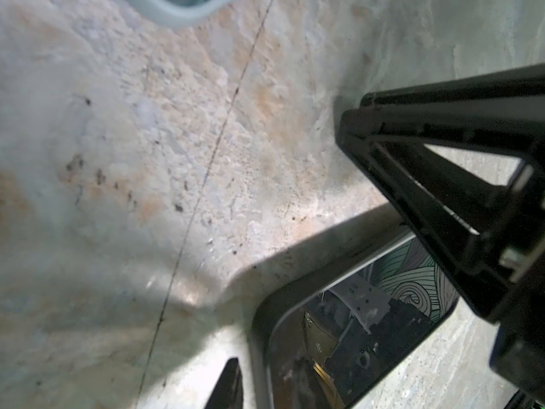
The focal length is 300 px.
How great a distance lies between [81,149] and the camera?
0.074 meters

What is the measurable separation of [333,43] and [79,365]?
0.426 feet

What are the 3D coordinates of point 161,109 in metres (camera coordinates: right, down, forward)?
(-0.031, -0.025, 0.084)

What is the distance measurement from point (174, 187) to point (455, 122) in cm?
8.5

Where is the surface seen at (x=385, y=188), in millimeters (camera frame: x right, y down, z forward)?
(43, -6, 117)

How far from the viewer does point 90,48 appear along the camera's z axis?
0.237 feet

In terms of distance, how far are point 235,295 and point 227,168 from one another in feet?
0.139

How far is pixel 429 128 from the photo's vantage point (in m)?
0.098

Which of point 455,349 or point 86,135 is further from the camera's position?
point 455,349

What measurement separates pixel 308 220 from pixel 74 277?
81 millimetres

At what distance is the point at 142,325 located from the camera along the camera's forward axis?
0.297 ft

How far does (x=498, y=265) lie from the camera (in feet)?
0.307

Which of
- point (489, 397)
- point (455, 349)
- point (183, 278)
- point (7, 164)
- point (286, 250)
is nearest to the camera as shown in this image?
point (7, 164)

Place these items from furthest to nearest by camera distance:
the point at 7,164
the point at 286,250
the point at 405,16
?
the point at 405,16 > the point at 286,250 > the point at 7,164

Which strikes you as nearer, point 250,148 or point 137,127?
point 137,127

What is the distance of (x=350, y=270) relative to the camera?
122 millimetres

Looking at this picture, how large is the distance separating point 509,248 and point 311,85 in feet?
0.265

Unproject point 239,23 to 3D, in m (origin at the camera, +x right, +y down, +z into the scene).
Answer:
(-0.010, -0.053, 0.094)

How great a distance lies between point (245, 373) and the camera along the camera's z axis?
0.117 meters

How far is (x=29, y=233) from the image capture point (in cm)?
7.1

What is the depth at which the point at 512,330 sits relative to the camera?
87 millimetres

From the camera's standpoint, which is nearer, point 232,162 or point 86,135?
point 86,135

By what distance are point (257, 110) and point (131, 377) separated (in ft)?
0.286
